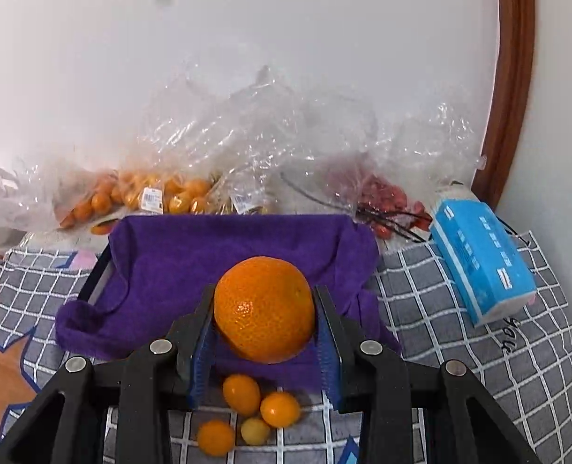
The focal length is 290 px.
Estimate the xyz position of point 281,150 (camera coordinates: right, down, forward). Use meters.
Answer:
(-0.006, -0.105, 0.365)

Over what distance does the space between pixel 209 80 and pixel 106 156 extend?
26.7 centimetres

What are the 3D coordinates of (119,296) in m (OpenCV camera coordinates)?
(-0.206, 0.083, 0.312)

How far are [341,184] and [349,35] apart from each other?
0.245m

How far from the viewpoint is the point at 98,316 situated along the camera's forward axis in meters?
0.283

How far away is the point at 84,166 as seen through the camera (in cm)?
49.4

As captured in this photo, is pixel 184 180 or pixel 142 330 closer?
pixel 142 330

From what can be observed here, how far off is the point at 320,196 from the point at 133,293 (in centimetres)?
27.6

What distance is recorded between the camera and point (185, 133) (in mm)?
406

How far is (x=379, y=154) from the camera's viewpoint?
44.0cm

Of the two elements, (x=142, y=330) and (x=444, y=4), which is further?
(x=444, y=4)

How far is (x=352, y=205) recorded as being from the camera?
1.255ft

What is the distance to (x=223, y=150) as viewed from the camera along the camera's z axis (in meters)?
0.416

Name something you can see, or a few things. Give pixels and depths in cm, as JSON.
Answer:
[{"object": "blue tissue pack", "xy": [481, 270], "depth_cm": 25.9}]

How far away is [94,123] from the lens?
43.8 cm

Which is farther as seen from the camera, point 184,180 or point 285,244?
point 184,180

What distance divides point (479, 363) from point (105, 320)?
1.384 feet

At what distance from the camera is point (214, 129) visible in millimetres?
411
